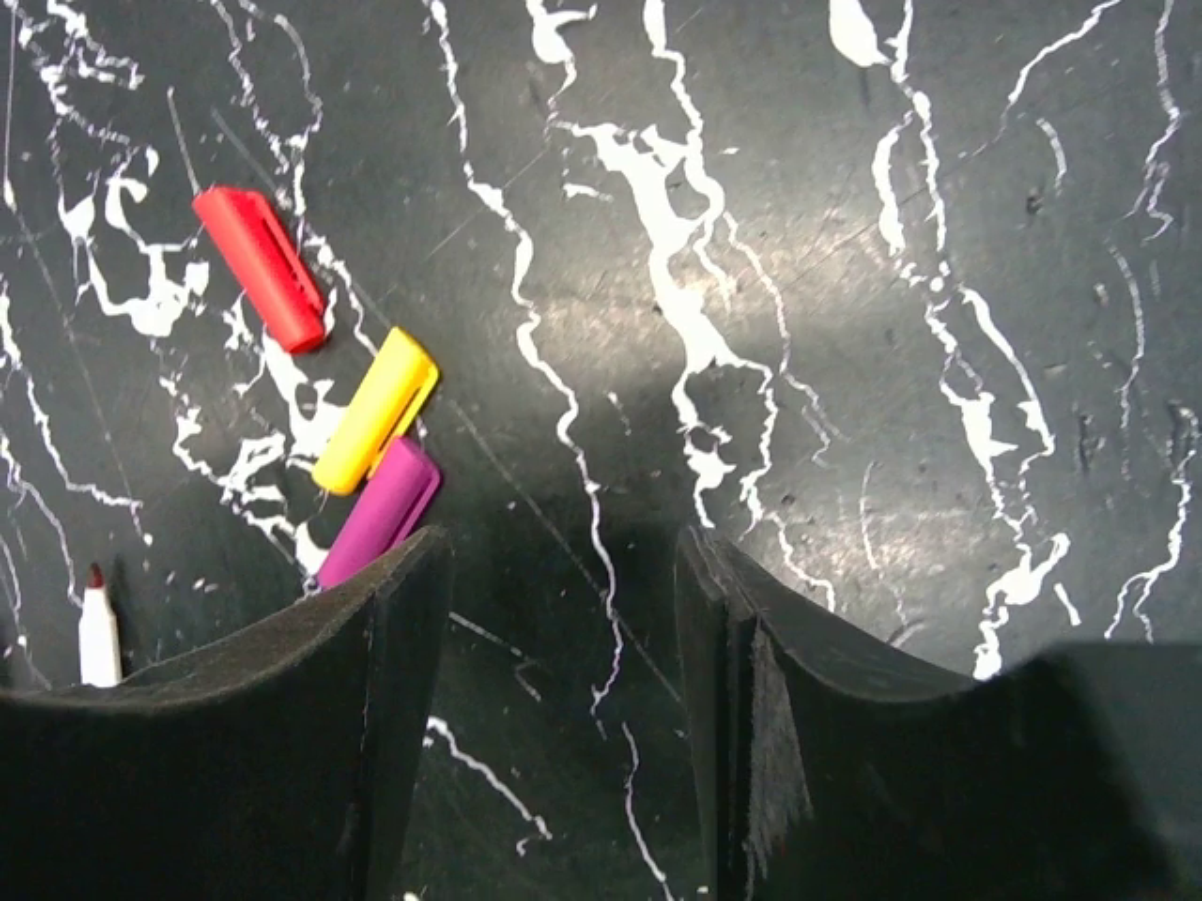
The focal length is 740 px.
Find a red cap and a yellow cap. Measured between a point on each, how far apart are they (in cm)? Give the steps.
Red cap: at (245, 226), depth ≈ 17.2 cm
Yellow cap: at (399, 383), depth ≈ 17.4 cm
Offset across the image ≈ 5.2 cm
Depth offset = 17.4 − 17.2 = 0.2 cm
Straight-line distance = √(offset across the image² + depth offset²) = √(5.2² + 0.2²) = 5.2 cm
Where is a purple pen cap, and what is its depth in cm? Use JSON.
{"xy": [395, 498], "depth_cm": 17.7}
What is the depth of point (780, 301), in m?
0.17
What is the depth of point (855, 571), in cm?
18.0
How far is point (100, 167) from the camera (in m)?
0.18
